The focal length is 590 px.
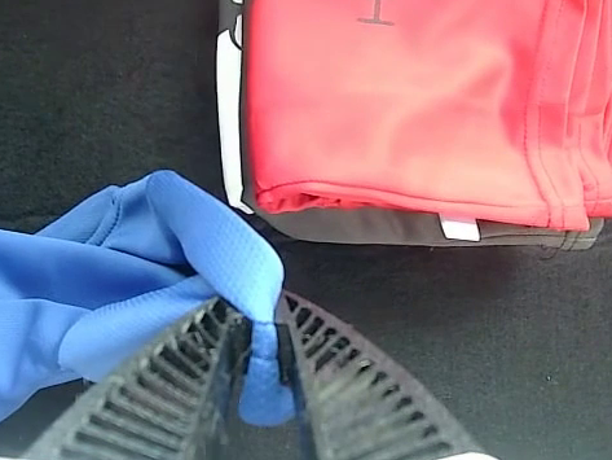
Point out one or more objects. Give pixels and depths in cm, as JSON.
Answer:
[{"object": "folded red shirt", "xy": [417, 75], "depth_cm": 24.6}]

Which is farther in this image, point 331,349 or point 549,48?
point 549,48

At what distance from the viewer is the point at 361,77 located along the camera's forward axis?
0.241 meters

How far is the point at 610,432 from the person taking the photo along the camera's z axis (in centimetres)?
31.6

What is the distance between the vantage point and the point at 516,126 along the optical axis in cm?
25.6

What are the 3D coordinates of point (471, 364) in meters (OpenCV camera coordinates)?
(0.084, 0.068, 0.307)

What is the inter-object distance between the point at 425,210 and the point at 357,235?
0.043 m

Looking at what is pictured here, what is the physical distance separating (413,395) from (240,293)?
46 mm

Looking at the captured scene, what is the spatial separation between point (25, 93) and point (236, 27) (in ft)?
0.356

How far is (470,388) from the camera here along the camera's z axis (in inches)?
12.03

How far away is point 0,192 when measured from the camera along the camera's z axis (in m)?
0.274

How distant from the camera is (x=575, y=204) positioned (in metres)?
0.247

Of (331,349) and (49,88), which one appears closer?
(331,349)

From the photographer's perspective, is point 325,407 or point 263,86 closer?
point 325,407

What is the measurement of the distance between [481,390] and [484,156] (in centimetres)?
12.8

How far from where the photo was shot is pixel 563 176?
0.252 m

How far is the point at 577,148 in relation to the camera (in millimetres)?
261

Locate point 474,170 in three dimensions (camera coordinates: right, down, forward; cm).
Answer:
(6.8, -2.4, 24.2)
